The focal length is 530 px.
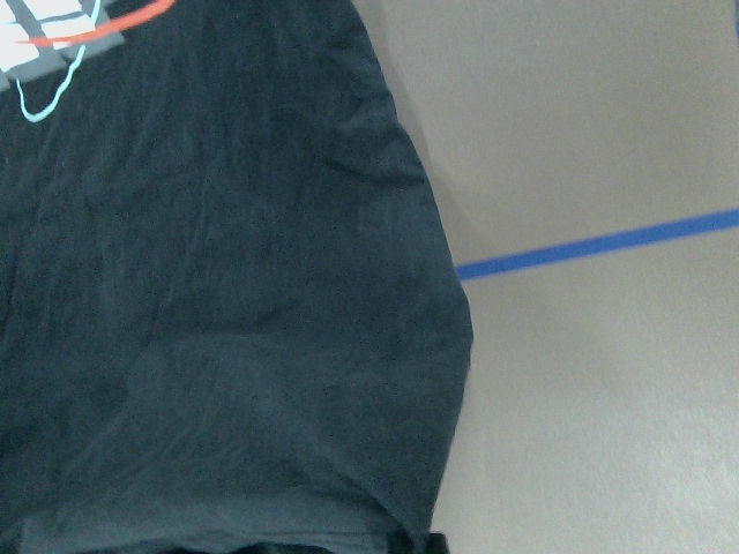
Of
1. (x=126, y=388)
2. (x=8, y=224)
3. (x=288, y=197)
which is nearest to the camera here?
(x=288, y=197)

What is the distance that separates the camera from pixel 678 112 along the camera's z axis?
293mm

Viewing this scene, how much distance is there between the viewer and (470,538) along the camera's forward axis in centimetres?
34.3

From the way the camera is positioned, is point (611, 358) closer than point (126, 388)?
Yes

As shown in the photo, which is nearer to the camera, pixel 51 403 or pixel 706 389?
pixel 706 389

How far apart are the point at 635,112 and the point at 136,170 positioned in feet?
1.053

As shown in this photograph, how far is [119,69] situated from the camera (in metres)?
0.370

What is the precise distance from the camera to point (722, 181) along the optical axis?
0.955 ft

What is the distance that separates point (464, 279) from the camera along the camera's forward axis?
0.330m

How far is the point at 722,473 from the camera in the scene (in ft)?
0.997

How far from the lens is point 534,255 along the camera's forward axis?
1.046ft

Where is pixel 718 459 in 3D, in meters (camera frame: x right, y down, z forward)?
(0.199, 0.106, 0.304)

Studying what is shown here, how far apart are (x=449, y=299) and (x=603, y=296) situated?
0.089 meters

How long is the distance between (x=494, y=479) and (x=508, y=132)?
215 millimetres

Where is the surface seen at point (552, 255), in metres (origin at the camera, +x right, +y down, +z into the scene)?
(0.107, -0.012, 0.316)

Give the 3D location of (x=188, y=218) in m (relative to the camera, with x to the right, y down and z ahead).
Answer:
(-0.125, -0.039, 0.366)

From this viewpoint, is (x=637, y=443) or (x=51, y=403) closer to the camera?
(x=637, y=443)

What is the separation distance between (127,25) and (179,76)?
53 mm

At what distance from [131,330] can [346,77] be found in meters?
0.229

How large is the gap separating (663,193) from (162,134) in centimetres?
31.9

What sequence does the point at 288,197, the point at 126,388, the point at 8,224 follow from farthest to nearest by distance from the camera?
the point at 8,224
the point at 126,388
the point at 288,197

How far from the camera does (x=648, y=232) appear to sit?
0.302 m

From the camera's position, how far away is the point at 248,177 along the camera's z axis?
0.356 meters
